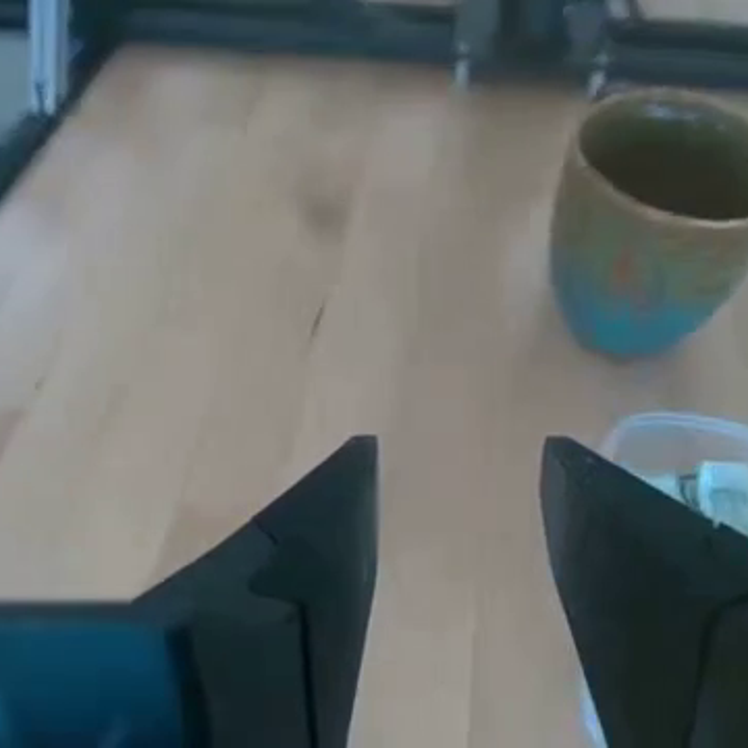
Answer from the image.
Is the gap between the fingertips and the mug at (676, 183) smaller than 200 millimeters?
No
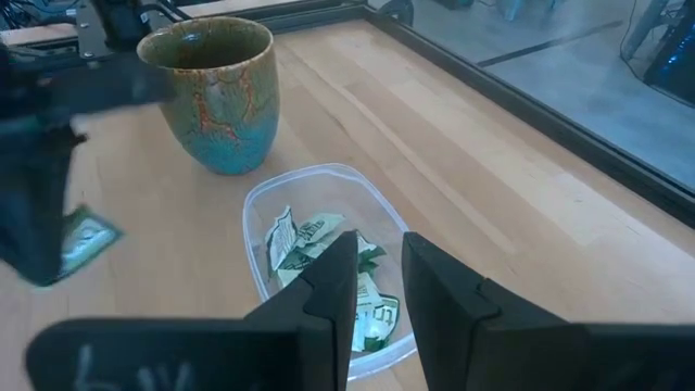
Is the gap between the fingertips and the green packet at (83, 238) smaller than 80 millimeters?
No
